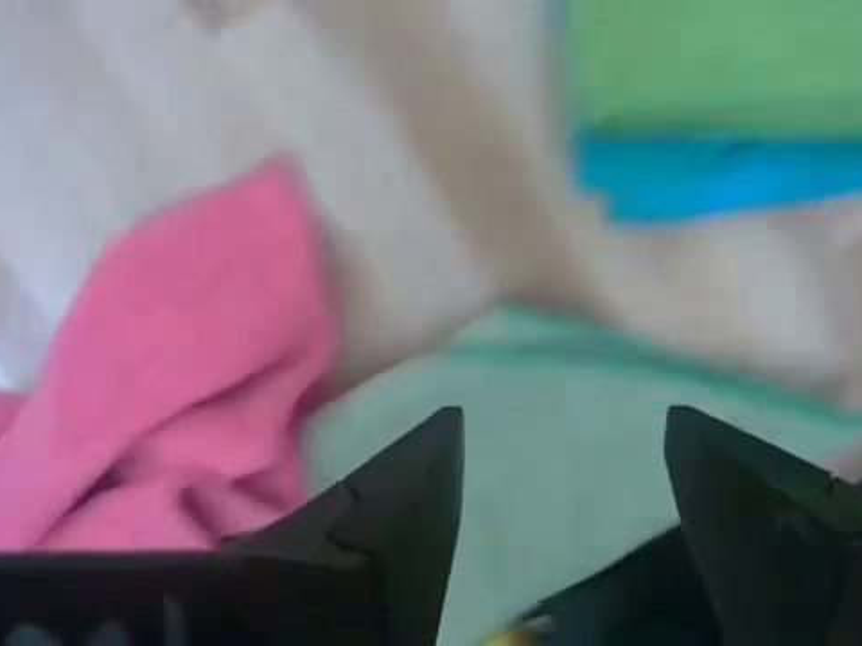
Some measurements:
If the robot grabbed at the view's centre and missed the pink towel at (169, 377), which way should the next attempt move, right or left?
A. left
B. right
A. left

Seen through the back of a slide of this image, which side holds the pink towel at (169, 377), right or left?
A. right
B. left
A. right

